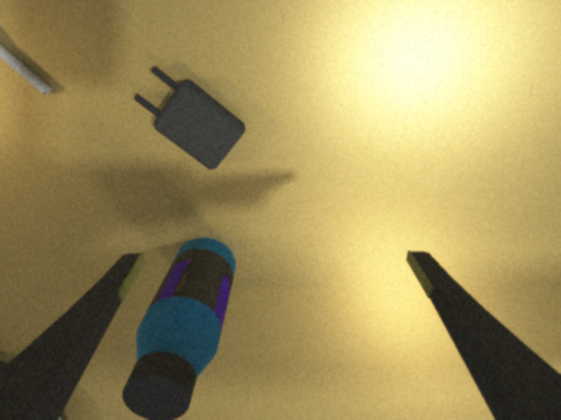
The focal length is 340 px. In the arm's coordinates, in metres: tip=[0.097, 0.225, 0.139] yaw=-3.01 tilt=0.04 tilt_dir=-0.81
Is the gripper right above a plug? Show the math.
Plug: at (195, 121)
Going straight down, the gripper lands at: (279, 165)
Error right in the picture ≈ -0.048 m
Error up in the picture ≈ 0.029 m
Picture right, in the arm's axes = (cos(yaw), sin(yaw)) = (cos(-3.01), sin(-3.01)) = (-0.991, -0.131)
Picture up, in the arm's axes = (-sin(yaw), cos(yaw)) = (0.131, -0.991)
Move = error right * picture right + error up * picture up = -0.048 * (-0.991, -0.131) + 0.029 * (0.131, -0.991) = (0.051, -0.022) m
Target = tip + move = (0.097, 0.225) + (0.051, -0.022) = (0.148, 0.203) m
Length of the move = sqrt(0.051^2 + (-0.022)^2) = 0.056 m
Lined up (within 0.02 m)? 0.056 >= 0.02, so no
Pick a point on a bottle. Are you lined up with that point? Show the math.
Bottle: at (181, 330)
Going straight down, the gripper lands at: (279, 165)
Error right in the picture ≈ -0.047 m
Error up in the picture ≈ -0.058 m
Picture right, in the arm's axes = (cos(yaw), sin(yaw)) = (cos(-3.01), sin(-3.01)) = (-0.991, -0.131)
Picture up, in the arm's axes = (-sin(yaw), cos(yaw)) = (0.131, -0.991)
Move = error right * picture right + error up * picture up = -0.047 * (-0.991, -0.131) + (-0.058) * (0.131, -0.991) = (0.039, 0.064) m
Target = tip + move = (0.097, 0.225) + (0.039, 0.064) = (0.136, 0.289) m
Length of the move = sqrt(0.039^2 + 0.064^2) = 0.075 m
Lined up (within 0.02 m)? 0.075 >= 0.02, so no
